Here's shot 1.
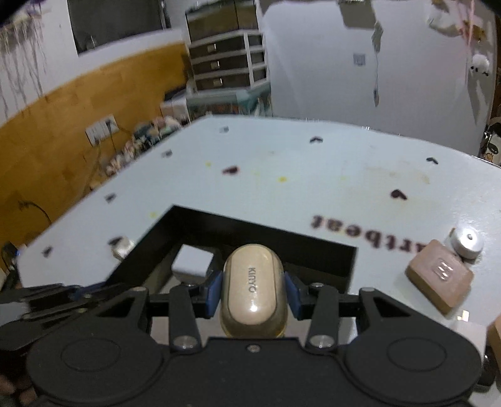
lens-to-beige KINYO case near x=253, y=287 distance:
12 cm
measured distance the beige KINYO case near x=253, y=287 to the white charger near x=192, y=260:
13 cm
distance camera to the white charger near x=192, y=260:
23 cm
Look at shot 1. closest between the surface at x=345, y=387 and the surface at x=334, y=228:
the surface at x=345, y=387
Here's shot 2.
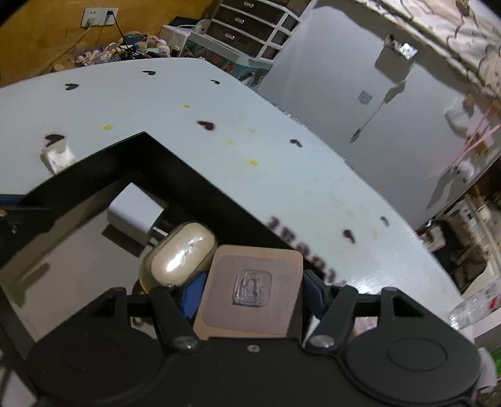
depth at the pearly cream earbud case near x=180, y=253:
16 cm
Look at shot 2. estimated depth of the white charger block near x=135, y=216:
17 cm
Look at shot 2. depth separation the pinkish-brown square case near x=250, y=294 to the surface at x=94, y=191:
4 cm
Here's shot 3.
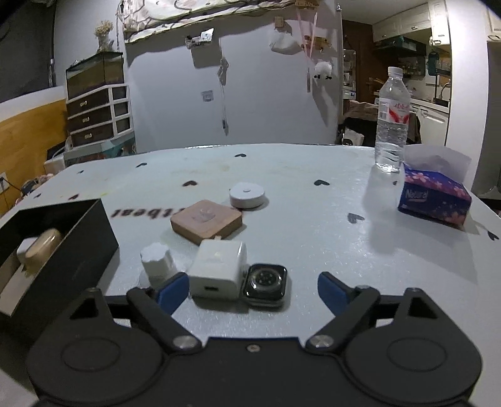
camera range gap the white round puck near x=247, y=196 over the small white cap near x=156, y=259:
13 cm
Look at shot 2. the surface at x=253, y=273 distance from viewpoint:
13 cm
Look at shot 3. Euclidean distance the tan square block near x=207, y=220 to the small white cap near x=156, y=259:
10 cm
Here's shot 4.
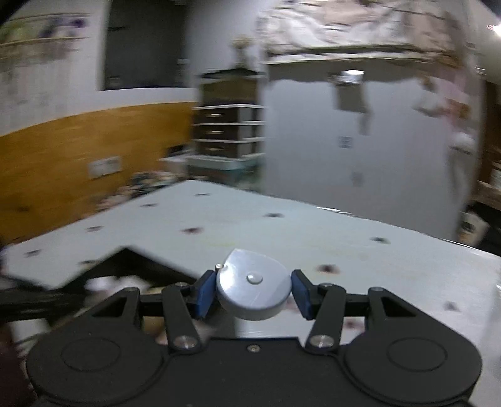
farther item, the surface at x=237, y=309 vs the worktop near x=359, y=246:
the worktop near x=359, y=246
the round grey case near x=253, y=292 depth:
11 cm
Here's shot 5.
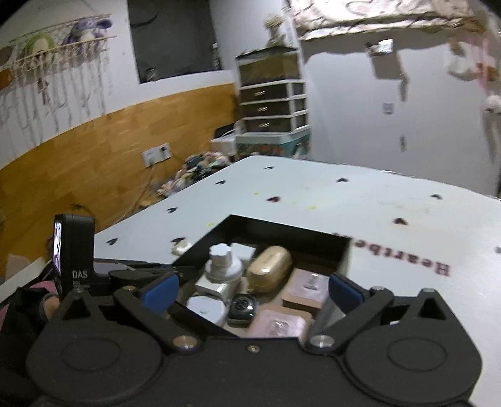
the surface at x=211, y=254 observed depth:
29 cm
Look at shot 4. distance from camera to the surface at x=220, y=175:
111 cm
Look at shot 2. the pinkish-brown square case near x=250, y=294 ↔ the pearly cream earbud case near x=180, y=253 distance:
6 cm
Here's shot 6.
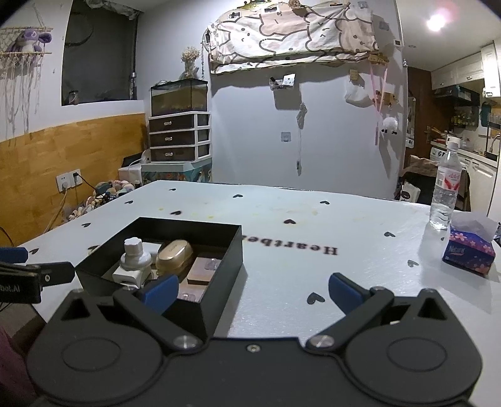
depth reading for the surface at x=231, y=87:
119 cm
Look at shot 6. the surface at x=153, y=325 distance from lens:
6 cm
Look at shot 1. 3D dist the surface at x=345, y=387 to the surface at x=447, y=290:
22 cm
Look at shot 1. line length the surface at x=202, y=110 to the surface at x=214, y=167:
75 cm
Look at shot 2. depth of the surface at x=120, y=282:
16 cm
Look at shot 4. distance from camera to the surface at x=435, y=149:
77 cm
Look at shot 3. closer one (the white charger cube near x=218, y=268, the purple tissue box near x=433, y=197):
the white charger cube
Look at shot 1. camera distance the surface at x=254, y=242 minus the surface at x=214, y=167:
-21 cm
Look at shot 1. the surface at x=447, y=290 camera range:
17 cm
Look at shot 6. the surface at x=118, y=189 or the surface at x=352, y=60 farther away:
the surface at x=118, y=189
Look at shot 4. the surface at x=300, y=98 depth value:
104 cm
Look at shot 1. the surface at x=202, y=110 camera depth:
102 cm
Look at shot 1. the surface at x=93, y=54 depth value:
68 cm
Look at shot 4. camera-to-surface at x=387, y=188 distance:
96 cm
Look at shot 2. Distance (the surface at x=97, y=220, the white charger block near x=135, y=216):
5 cm
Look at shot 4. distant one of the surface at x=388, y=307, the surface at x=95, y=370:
the surface at x=388, y=307
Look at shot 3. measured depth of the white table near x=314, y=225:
27 cm
